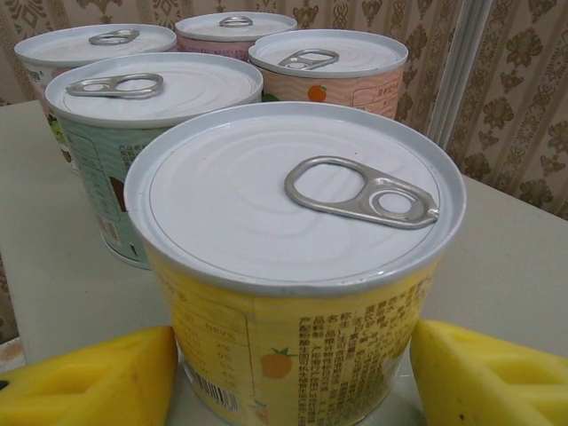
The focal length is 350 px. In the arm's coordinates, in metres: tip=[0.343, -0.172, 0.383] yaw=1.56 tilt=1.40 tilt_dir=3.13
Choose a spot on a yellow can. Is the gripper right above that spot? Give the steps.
Yellow can: pixel (296, 224)
Going straight down, the gripper lands at: (293, 340)
Offset right in the image ≈ 0.001 m
Offset up in the image ≈ -0.003 m
Image right, in the arm's axes = (cos(yaw), sin(yaw)) = (cos(1.56), sin(1.56)) = (0.011, 1.000)
Image up, in the arm's axes = (-sin(yaw), cos(yaw)) = (-1.000, 0.011)
Move = offset right · image right + offset up · image up = 0.001 · (0.011, 1.000) + (-0.003) · (-1.000, 0.011) = (0.003, 0.001) m
Target = tip + move = (0.343, -0.172) + (0.003, 0.001) = (0.346, -0.171) m
Length of the move = √(0.003² + 0.001²) = 0.003 m
Lined up (within 0.02 m)? 0.003 < 0.02, so yes
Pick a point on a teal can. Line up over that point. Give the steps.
Teal can: pixel (113, 106)
Going straight down, the gripper lands at: (293, 340)
Offset right in the image ≈ -0.059 m
Offset up in the image ≈ 0.055 m
Image right, in the arm's axes = (cos(yaw), sin(yaw)) = (cos(1.56), sin(1.56)) = (0.011, 1.000)
Image up, in the arm's axes = (-sin(yaw), cos(yaw)) = (-1.000, 0.011)
Move = offset right · image right + offset up · image up = -0.059 · (0.011, 1.000) + 0.055 · (-1.000, 0.011) = (-0.056, -0.058) m
Target = tip + move = (0.343, -0.172) + (-0.056, -0.058) = (0.287, -0.230) m
Length of the move = √((-0.056)² + (-0.058)²) = 0.081 m
Lined up to begin with (within 0.02 m)? 0.081 ≥ 0.02, so no
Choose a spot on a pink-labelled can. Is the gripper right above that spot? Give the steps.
Pink-labelled can: pixel (350, 68)
Going straight down, the gripper lands at: (293, 340)
Offset right in the image ≈ 0.025 m
Offset up in the image ≈ 0.099 m
Image right, in the arm's axes = (cos(yaw), sin(yaw)) = (cos(1.56), sin(1.56)) = (0.011, 1.000)
Image up, in the arm's axes = (-sin(yaw), cos(yaw)) = (-1.000, 0.011)
Move = offset right · image right + offset up · image up = 0.025 · (0.011, 1.000) + 0.099 · (-1.000, 0.011) = (-0.099, 0.026) m
Target = tip + move = (0.343, -0.172) + (-0.099, 0.026) = (0.244, -0.146) m
Length of the move = √((-0.099)² + 0.026²) = 0.102 m
Lined up (within 0.02 m)? 0.102 ≥ 0.02, so no
